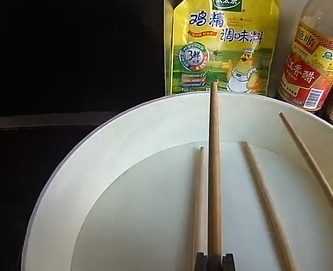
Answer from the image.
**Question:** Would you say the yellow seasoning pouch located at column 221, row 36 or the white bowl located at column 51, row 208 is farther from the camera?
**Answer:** The yellow seasoning pouch

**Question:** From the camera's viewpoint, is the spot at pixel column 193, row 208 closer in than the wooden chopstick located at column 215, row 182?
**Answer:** No

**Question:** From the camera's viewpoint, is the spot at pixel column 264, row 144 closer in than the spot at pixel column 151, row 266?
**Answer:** No

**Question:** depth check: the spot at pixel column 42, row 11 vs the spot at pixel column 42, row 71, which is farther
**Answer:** The spot at pixel column 42, row 71

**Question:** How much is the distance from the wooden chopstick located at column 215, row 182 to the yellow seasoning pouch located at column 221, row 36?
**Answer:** 219 mm

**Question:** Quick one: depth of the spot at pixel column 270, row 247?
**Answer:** 188 mm

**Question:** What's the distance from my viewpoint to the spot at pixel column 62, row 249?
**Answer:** 179 mm

